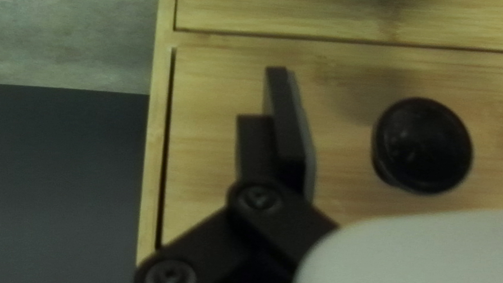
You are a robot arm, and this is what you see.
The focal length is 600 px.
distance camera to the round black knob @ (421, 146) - 17.6 centimetres
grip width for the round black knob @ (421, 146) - 2.9 centimetres
